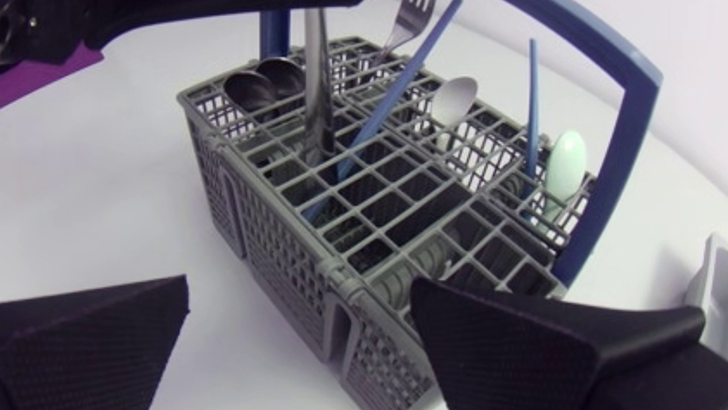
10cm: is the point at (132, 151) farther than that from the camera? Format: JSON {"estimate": true}
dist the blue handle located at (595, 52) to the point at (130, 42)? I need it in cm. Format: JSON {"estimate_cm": 67.3}
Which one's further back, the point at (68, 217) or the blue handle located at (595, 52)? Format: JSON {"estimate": "point at (68, 217)"}
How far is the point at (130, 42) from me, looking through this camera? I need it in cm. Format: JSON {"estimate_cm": 53.4}
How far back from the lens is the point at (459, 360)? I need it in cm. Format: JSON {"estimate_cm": 8.2}
